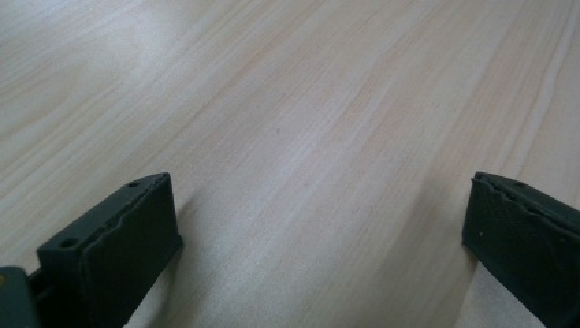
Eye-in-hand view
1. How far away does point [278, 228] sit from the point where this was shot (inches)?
3.9 in
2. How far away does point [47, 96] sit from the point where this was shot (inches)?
4.9 in
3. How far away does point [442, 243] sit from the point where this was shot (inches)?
3.8 in
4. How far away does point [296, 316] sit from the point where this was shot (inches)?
3.5 in
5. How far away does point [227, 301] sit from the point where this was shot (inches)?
3.5 in
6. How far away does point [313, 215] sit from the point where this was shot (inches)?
4.0 in
